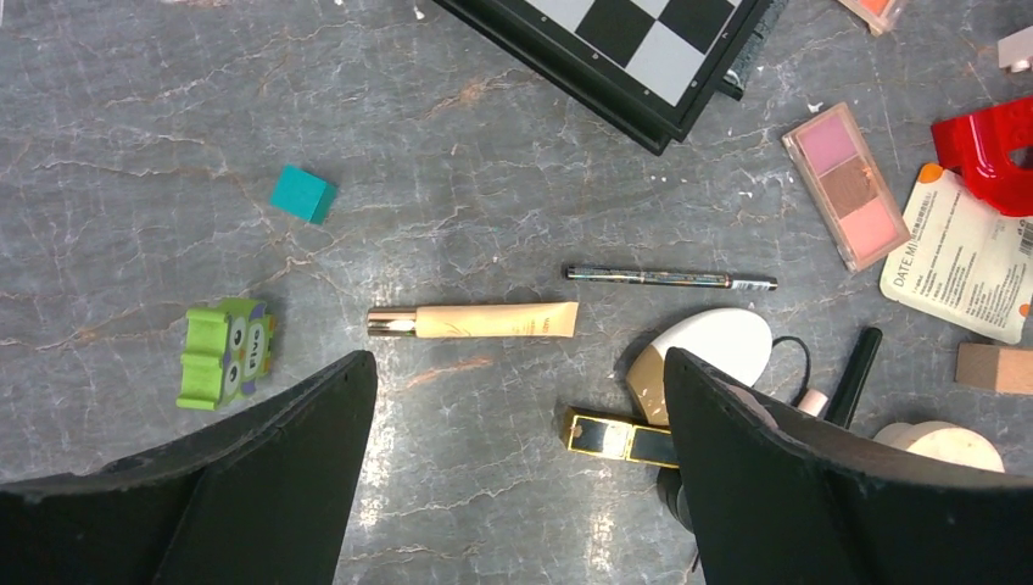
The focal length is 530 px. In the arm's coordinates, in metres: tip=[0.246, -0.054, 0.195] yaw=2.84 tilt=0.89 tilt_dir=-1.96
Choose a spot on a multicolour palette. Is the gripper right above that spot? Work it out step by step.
Multicolour palette: pixel (830, 155)
Where the gripper would land: (490, 327)
Offset right in the picture ~ 0.226 m
Offset up in the picture ~ 0.110 m
Picture right, in the arm's axes = (cos(yaw), sin(yaw)) = (cos(2.84), sin(2.84)) = (-0.955, 0.297)
Picture up, in the arm's axes = (-sin(yaw), cos(yaw)) = (-0.297, -0.955)
Move = offset right * picture right + offset up * picture up = 0.226 * (-0.955, 0.297) + 0.110 * (-0.297, -0.955) = (-0.248, -0.038) m
Target = tip + move = (0.246, -0.054) + (-0.248, -0.038) = (-0.002, -0.092) m
Length of the move = sqrt((-0.248)**2 + (-0.038)**2) = 0.251 m
Lined up (within 0.02 m)? 0.251 >= 0.02, so no
